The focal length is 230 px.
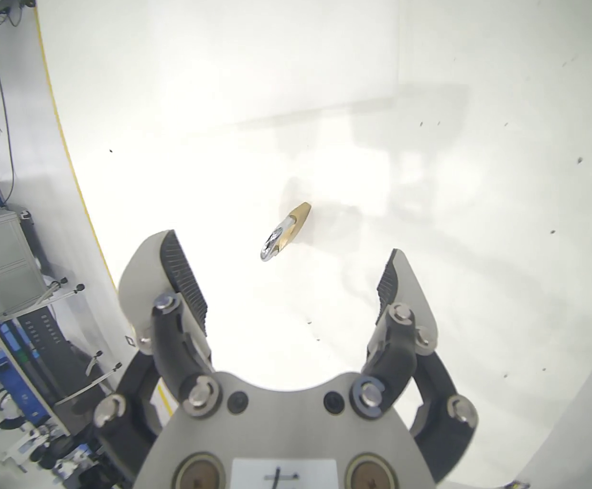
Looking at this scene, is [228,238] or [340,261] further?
[228,238]

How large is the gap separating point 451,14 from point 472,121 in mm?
66

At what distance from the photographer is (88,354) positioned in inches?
114.15

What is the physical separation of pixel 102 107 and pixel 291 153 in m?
0.234

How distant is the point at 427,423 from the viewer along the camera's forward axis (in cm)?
6.7

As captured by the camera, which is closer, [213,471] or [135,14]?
[213,471]

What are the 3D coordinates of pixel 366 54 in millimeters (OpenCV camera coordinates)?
(47, -128, 149)

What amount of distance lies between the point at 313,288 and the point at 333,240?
5.7 cm

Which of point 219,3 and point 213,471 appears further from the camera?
point 219,3

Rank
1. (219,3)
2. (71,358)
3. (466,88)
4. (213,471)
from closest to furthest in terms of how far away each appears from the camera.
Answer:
(213,471) → (466,88) → (219,3) → (71,358)

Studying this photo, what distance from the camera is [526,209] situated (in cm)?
15.2

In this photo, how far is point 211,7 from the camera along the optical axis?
16.4cm

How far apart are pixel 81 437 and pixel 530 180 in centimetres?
504.1

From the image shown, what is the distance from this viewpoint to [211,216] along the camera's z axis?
0.242 meters

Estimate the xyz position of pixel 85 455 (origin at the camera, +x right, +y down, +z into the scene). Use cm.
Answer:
(-310.2, 311.6, 290.5)

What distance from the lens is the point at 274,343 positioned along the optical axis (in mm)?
283

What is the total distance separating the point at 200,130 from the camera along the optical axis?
0.684 feet

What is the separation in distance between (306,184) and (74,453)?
5.217 metres

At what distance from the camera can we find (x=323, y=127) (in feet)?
0.572

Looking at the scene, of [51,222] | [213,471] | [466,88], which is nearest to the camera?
[213,471]

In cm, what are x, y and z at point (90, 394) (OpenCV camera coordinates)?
(-269.2, 195.8, 271.0)

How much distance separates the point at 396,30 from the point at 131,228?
1.138 ft

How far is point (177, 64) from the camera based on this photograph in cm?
19.1
